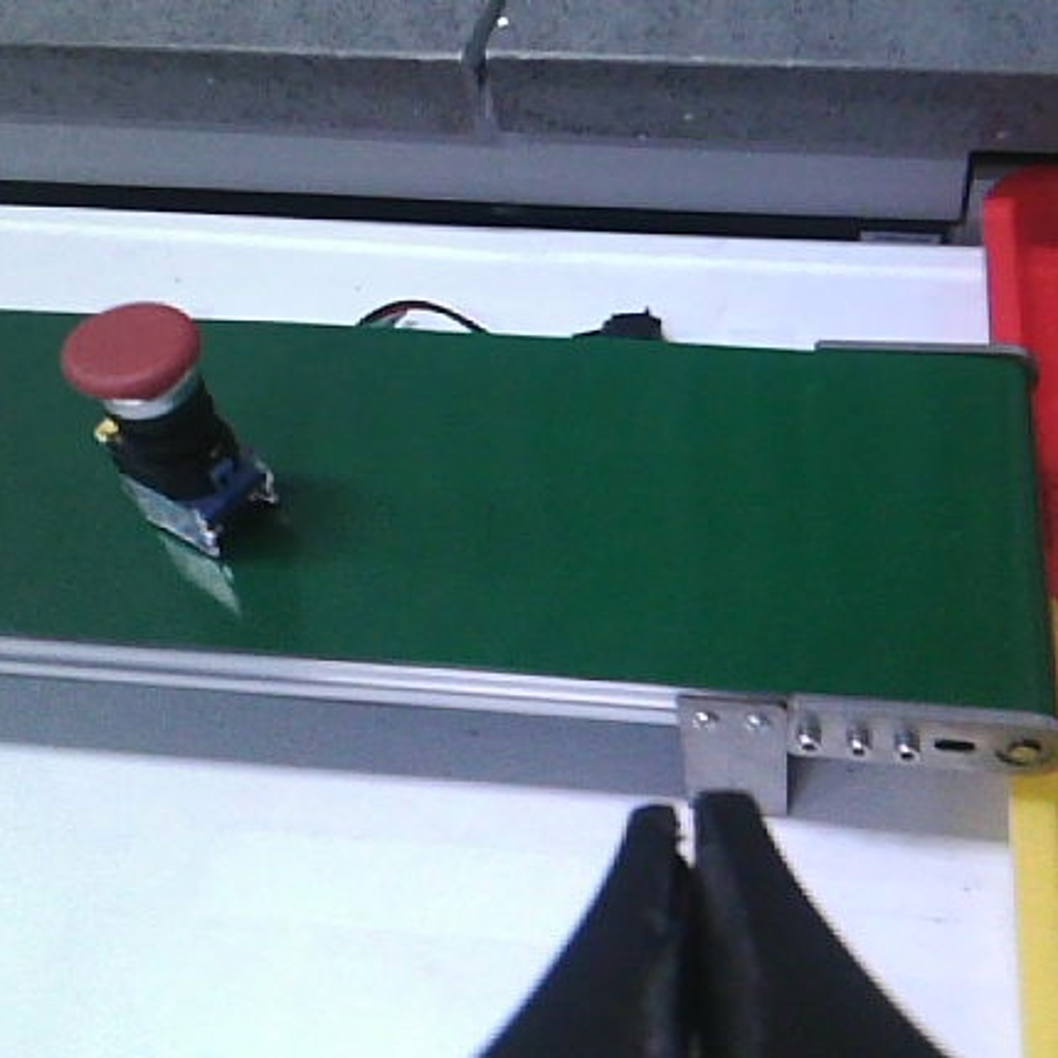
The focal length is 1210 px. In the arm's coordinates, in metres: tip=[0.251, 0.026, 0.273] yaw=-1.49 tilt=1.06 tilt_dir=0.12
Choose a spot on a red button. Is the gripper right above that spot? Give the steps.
Red button: pixel (131, 351)
Going straight down, the gripper lands: below the picture
Offset right in the picture ~ -0.168 m
Offset up in the picture ~ 0.222 m
Picture right, in the arm's axes = (cos(yaw), sin(yaw)) = (cos(-1.49), sin(-1.49)) = (0.081, -0.997)
Picture up, in the arm's axes = (-sin(yaw), cos(yaw)) = (0.997, 0.081)
Move = offset right * picture right + offset up * picture up = -0.168 * (0.081, -0.997) + 0.222 * (0.997, 0.081) = (0.208, 0.185) m
New position = tip + move = (0.251, 0.026) + (0.208, 0.185) = (0.459, 0.211) m
Length of the move = sqrt(0.208**2 + 0.185**2) = 0.278 m
Lined up (within 0.02 m)? 0.278 >= 0.02, so no
